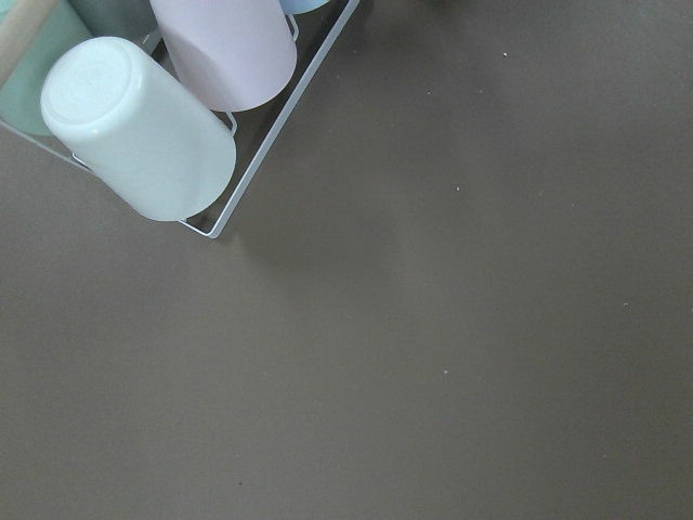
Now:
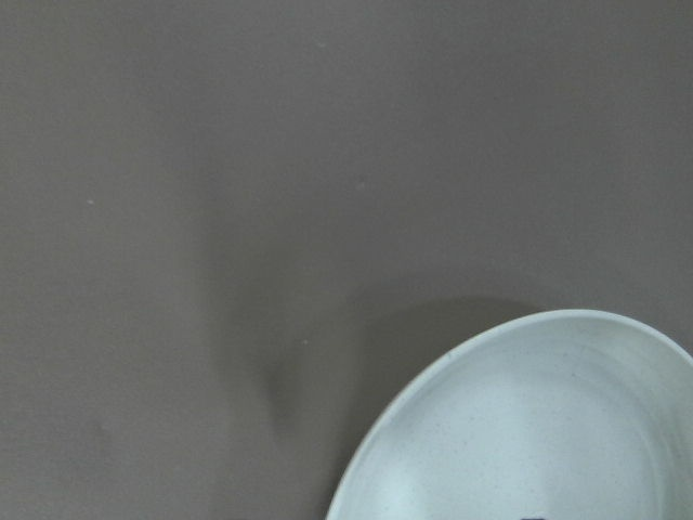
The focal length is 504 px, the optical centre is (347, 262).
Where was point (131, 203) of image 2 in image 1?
[623, 458]
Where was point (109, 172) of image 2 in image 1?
[614, 442]
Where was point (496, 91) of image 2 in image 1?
out of view
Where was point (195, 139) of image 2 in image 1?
[656, 429]
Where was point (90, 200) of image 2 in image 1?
[604, 455]
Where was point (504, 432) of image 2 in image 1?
out of view
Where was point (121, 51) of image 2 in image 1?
[625, 383]
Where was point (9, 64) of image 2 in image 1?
[575, 387]
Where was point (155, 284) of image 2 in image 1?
[630, 501]
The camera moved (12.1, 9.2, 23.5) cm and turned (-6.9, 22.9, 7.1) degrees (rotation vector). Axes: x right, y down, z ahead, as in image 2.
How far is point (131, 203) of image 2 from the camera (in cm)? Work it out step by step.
In image 1: (623, 458)
Lens distortion: small
Without the rotation = (623, 458) rotated by (6.9, -22.9, -7.1) degrees = (408, 353)
Disparity in x = 408 - 131 = 277 px
Pixels from centre = 408 - 347 = 61 px
Depth = (focal length · move right - pixels from centre · move ahead) / disparity = (504 · 12.1 - 61 · 23.5) / 277 = (6098.4 - 1433.5) / 277 = 4664.9 / 277 = 16.8 cm
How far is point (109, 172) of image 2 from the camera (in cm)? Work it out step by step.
In image 1: (614, 442)
Lens distortion: small
Without the rotation = (614, 442) rotated by (6.9, -22.9, -7.1) degrees = (401, 341)
Disparity in x = 401 - 109 = 292 px
Pixels from centre = 401 - 347 = 54 px
Depth = (focal length · move right - pixels from centre · move ahead) / disparity = (504 · 12.1 - 54 · 23.5) / 292 = (6098.4 - 1269) / 292 = 4829.4 / 292 = 16.5 cm
